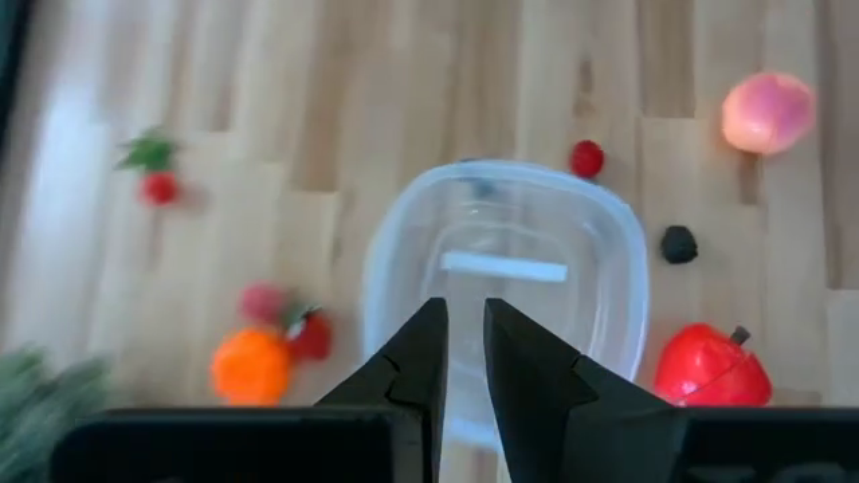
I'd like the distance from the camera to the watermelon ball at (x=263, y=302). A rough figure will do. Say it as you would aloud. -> thirty-two centimetres
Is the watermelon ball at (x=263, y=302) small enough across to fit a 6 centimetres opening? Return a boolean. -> true
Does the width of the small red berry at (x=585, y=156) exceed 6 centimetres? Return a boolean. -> false
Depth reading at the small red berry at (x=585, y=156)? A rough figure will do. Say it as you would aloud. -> thirty-one centimetres
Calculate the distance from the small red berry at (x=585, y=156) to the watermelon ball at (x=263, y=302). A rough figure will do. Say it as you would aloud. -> twenty-six centimetres
